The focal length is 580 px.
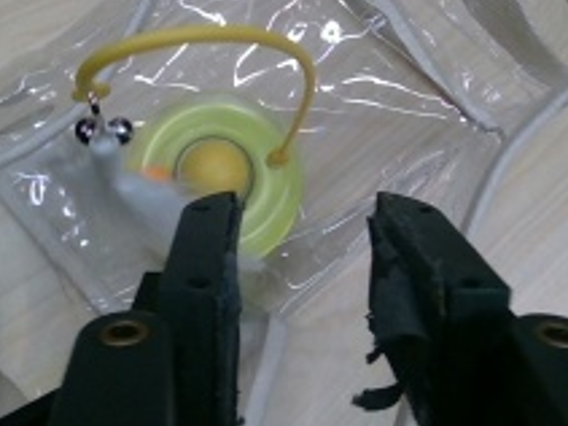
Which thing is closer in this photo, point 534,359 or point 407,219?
point 534,359

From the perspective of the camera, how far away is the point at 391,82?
0.36 m

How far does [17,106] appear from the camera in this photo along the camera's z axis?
1.041 ft

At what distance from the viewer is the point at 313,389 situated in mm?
310

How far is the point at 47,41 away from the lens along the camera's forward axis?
0.33 metres

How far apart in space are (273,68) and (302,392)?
0.19 m

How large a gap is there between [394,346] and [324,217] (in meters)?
0.25

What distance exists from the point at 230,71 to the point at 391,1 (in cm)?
11.5

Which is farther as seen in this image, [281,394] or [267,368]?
[281,394]

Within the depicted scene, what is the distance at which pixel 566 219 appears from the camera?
1.190ft

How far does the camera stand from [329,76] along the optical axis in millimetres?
357

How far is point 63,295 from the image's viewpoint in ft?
0.98

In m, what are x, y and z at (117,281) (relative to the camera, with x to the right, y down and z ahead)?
(-0.089, 0.036, 0.305)

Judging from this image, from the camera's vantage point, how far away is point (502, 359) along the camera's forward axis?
76 millimetres

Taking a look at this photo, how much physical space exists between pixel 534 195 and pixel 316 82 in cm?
15.0

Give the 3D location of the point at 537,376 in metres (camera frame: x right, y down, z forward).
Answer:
(0.028, 0.018, 0.066)

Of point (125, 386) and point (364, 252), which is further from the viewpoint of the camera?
point (364, 252)

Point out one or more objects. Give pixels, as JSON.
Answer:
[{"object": "green-yellow toy", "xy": [224, 168]}]
